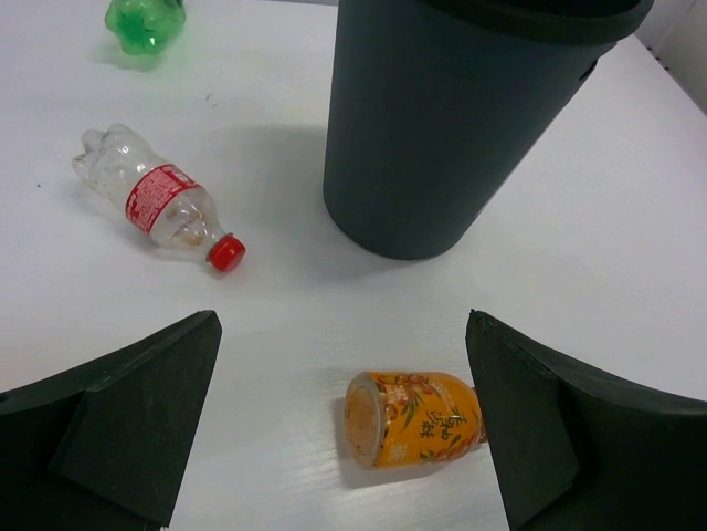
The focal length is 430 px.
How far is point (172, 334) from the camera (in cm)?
11.7
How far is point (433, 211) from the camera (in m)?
0.347
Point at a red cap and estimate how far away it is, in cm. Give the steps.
Pixel: (227, 253)
Edge pixels: (214, 266), (239, 241)
Size in the image = √((239 - 214)² + (266 - 241)²) = 35 px
Real size ≈ 2.9 cm
Depth = focal length × real size / size in the image = 430 × 2.9 / 35 = 35.6 cm
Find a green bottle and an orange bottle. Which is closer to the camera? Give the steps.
Green bottle: at (146, 24), depth ≈ 45.2 cm
Orange bottle: at (405, 419), depth ≈ 27.3 cm
Compare the depths: 27.3 < 45.2
Closer to the camera: orange bottle
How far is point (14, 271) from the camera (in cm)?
34.0
